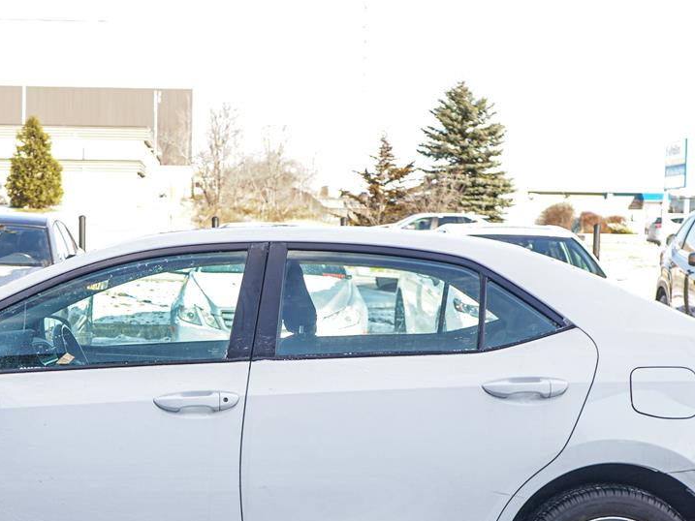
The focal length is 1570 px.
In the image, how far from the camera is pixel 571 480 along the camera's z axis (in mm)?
5555

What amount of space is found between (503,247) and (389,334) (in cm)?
64

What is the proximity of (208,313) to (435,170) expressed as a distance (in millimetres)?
73262

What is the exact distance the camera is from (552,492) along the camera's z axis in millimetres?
5559

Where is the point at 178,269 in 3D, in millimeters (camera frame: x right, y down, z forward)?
(-622, 33, 5781)

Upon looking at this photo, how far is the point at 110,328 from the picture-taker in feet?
18.7

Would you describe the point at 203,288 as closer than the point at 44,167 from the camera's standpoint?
Yes

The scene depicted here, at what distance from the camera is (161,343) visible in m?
5.67

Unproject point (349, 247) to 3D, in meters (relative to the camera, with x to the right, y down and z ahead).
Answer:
(0.01, -0.05, 5.82)

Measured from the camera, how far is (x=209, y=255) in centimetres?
579

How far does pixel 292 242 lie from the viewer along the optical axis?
5.81 m

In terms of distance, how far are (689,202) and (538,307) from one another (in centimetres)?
5312

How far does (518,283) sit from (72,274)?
5.34 ft

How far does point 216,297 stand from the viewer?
572 centimetres

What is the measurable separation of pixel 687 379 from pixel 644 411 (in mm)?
203

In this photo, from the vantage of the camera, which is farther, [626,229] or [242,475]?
[626,229]

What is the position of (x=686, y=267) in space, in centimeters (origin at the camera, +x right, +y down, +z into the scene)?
(410, 10, 1946)

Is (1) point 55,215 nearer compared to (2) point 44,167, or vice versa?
(1) point 55,215

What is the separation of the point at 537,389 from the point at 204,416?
1.17 m

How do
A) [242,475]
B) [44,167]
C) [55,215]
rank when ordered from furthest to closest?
1. [44,167]
2. [55,215]
3. [242,475]

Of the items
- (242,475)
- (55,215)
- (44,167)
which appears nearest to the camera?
(242,475)

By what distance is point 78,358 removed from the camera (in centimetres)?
565

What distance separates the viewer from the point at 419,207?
61398 mm
